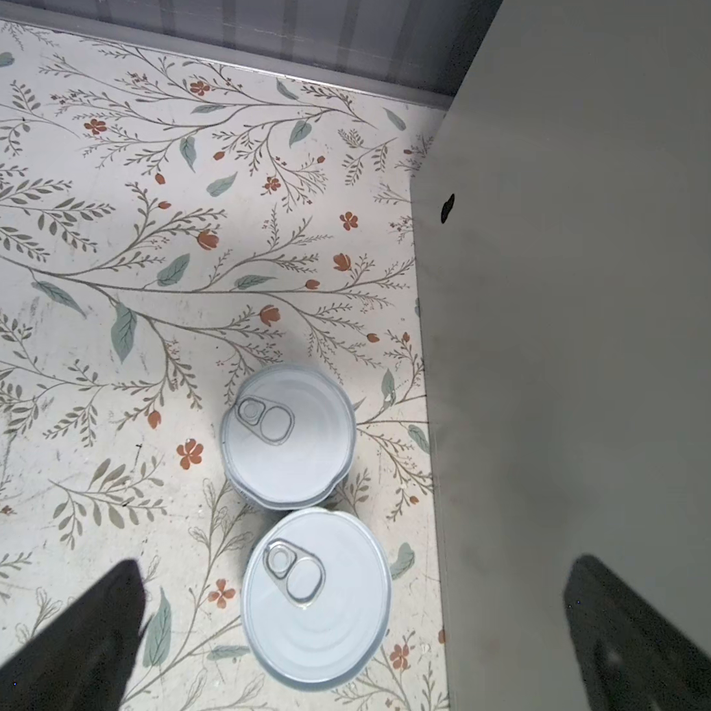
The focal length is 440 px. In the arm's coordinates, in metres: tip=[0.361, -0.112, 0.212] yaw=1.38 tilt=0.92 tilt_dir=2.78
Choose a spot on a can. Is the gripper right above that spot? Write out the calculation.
Can: pixel (318, 590)
Spot straight below the gripper: (288, 568)
Offset right in the image ≈ 0.015 m
Offset up in the image ≈ -0.009 m
Image right, in the arm's axes = (cos(yaw), sin(yaw)) = (cos(1.38), sin(1.38)) = (0.190, 0.982)
Image up, in the arm's axes = (-sin(yaw), cos(yaw)) = (-0.982, 0.190)
Move = offset right × image right + offset up × image up = 0.015 × (0.190, 0.982) + (-0.009) × (-0.982, 0.190) = (0.012, 0.013) m
Goal = tip + move = (0.361, -0.112) + (0.012, 0.013) = (0.373, -0.099) m
Length of the move = √(0.012² + 0.013²) = 0.018 m
Lined up (within 0.02 m)? 0.018 < 0.02, so yes
